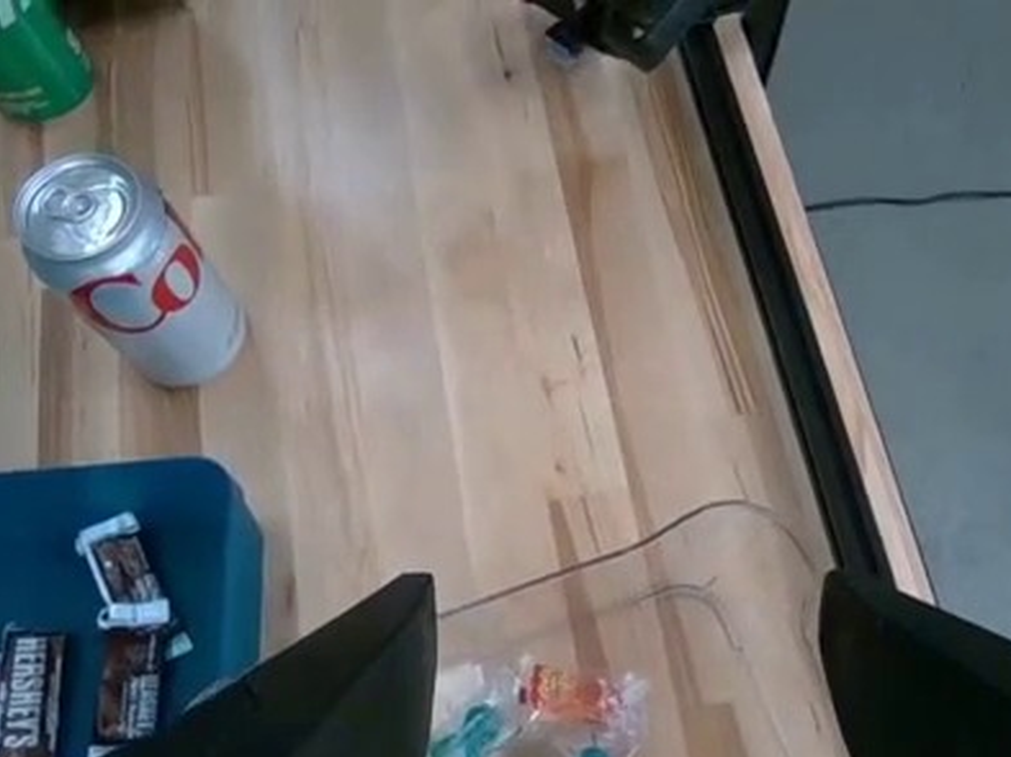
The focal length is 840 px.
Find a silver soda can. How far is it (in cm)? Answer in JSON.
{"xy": [129, 271], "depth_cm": 36.2}
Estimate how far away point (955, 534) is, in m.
1.321
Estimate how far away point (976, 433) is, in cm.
137.7
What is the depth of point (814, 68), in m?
1.619
